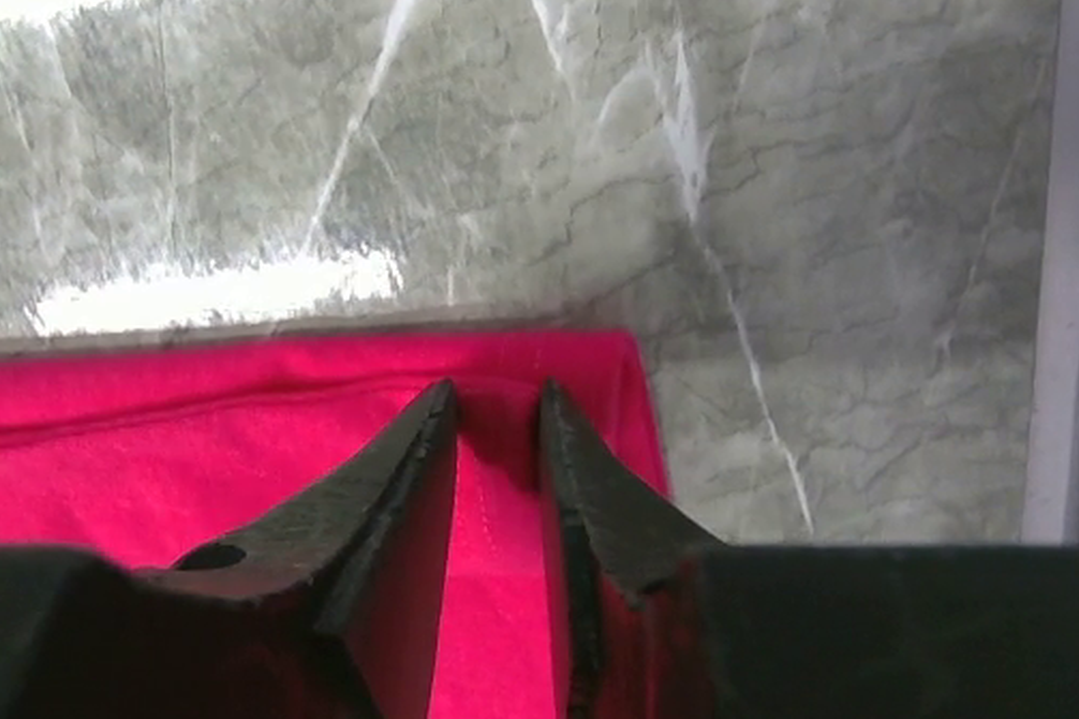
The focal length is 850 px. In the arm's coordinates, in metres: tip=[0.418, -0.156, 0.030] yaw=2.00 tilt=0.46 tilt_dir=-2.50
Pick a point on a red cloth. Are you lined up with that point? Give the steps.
Red cloth: at (138, 453)
Where the gripper would land: (502, 378)
Error right in the image ~ -0.076 m
Error up in the image ~ -0.021 m
Image right, in the arm's axes = (cos(yaw), sin(yaw)) = (cos(2.00), sin(2.00)) = (-0.416, 0.909)
Image up, in the arm's axes = (-sin(yaw), cos(yaw)) = (-0.909, -0.416)
Move = error right * image right + error up * image up = -0.076 * (-0.416, 0.909) + (-0.021) * (-0.909, -0.416) = (0.051, -0.060) m
New position = tip + move = (0.418, -0.156) + (0.051, -0.060) = (0.469, -0.216) m
Length of the move = sqrt(0.051**2 + (-0.060)**2) = 0.079 m
Lined up (within 0.02 m)? 0.079 >= 0.02, so no
